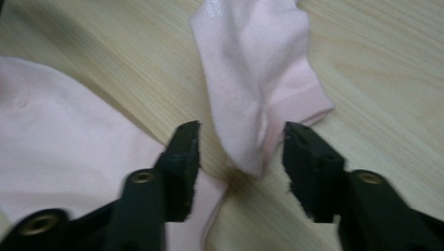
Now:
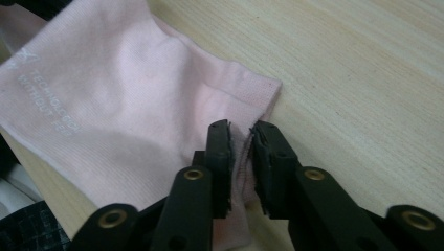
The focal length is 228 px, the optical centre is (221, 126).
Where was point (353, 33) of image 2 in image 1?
hidden
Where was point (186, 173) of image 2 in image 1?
on the gripper
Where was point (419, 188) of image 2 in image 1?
out of view
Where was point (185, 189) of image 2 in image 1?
on the gripper
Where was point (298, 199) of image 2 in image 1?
on the gripper
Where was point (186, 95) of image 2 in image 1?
hidden
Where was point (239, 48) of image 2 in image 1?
hidden
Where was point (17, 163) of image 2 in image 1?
out of view
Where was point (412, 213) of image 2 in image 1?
on the gripper
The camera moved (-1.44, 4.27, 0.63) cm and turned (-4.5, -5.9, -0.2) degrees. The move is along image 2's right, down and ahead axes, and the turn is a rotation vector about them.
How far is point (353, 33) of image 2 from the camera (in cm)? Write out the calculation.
Match in image 1: hidden, so can't triangulate
Depth by eye ≈ 12.7 cm
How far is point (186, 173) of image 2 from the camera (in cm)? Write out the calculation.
Match in image 1: it moves with the camera, so can't triangulate
Depth by eye ≈ 7.1 cm
